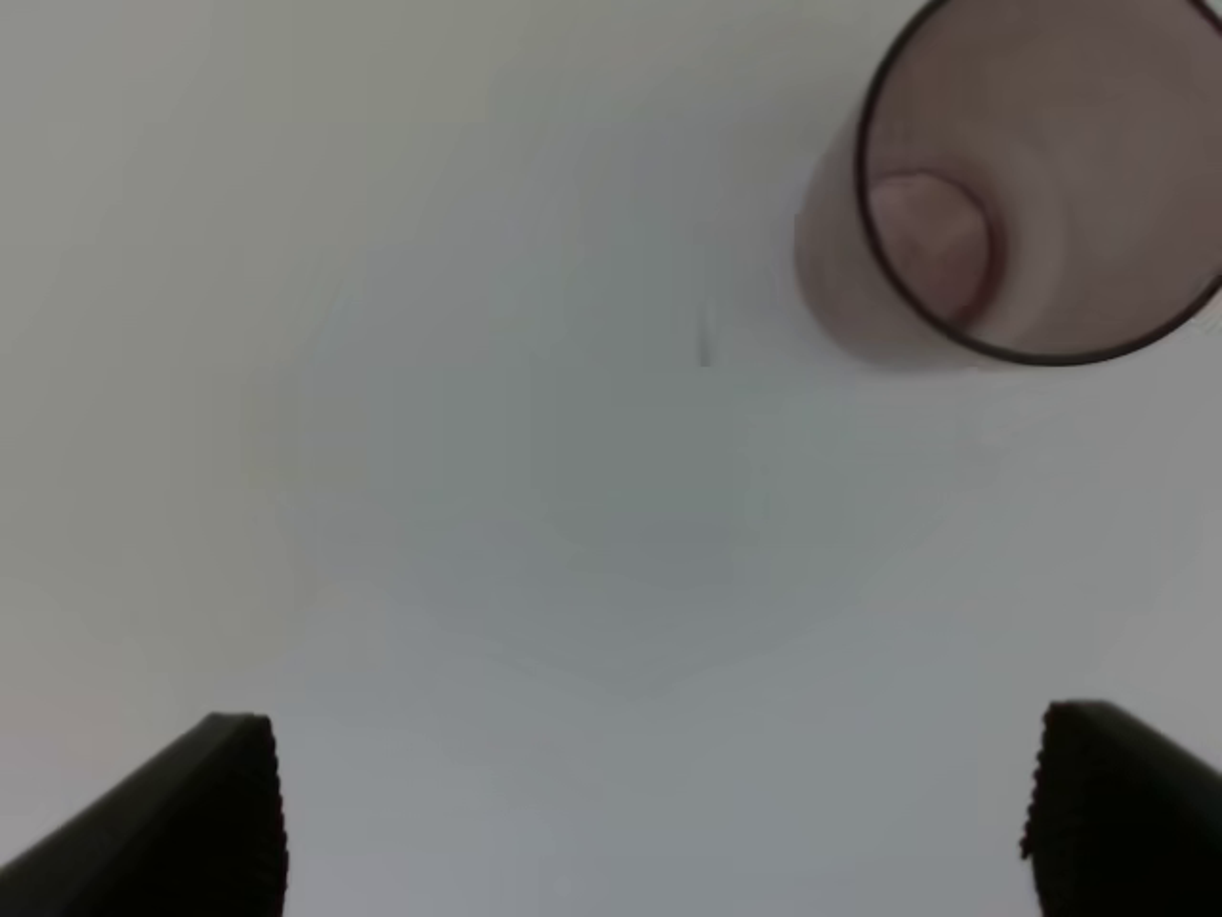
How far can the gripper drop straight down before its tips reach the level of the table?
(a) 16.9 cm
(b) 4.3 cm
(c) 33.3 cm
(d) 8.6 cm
a
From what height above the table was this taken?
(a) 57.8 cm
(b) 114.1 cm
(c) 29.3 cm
c
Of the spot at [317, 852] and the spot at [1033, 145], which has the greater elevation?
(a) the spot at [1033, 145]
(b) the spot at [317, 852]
a
